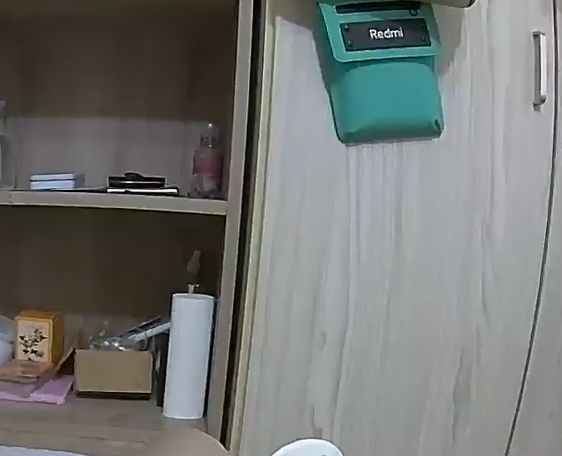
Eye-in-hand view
Depth to pixel (152, 132), please.
101 centimetres
How far is pixel (152, 132) from pixel (116, 262)?
23 centimetres
How far is pixel (290, 205) from where the picture was taken?
71 centimetres
From the camera, how far is pixel (435, 83)?
71 centimetres
